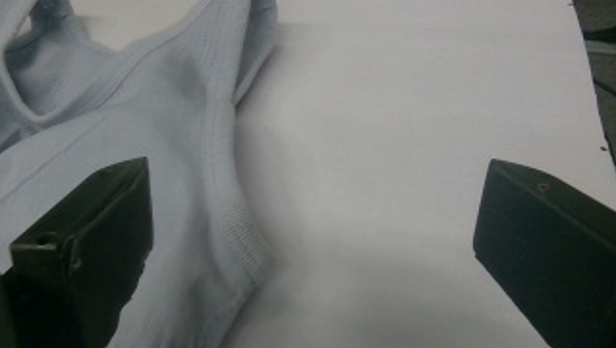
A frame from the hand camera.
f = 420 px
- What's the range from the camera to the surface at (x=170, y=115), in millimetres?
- About 220 millimetres.
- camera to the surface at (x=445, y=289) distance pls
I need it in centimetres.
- About 18.0 centimetres.
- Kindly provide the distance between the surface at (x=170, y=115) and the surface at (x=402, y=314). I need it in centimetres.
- About 14.9 centimetres.
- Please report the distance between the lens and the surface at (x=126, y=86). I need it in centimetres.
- About 23.9 centimetres.
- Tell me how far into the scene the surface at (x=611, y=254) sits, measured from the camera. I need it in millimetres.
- About 68 millimetres.
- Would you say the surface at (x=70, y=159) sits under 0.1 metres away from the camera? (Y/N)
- N.
